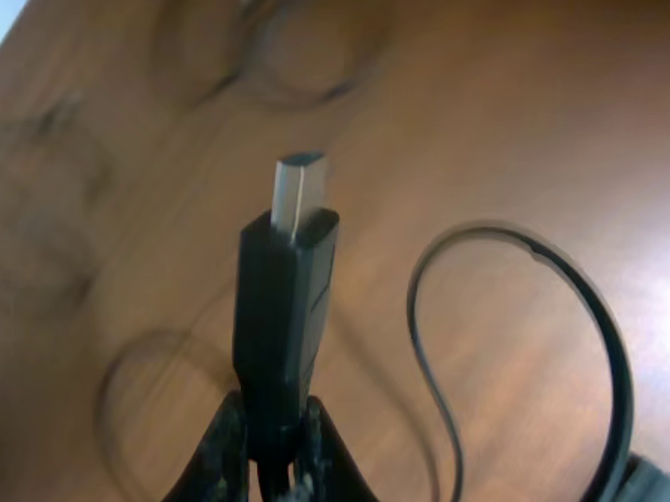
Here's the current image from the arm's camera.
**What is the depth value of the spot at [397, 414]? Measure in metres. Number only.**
0.399

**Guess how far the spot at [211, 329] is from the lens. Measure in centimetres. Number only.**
43.9

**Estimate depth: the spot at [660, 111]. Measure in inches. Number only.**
15.4

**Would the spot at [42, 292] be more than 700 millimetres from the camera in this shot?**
nope

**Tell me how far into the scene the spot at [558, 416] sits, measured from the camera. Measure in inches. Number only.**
14.8

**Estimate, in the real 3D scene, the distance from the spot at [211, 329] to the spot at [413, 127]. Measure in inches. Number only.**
10.0

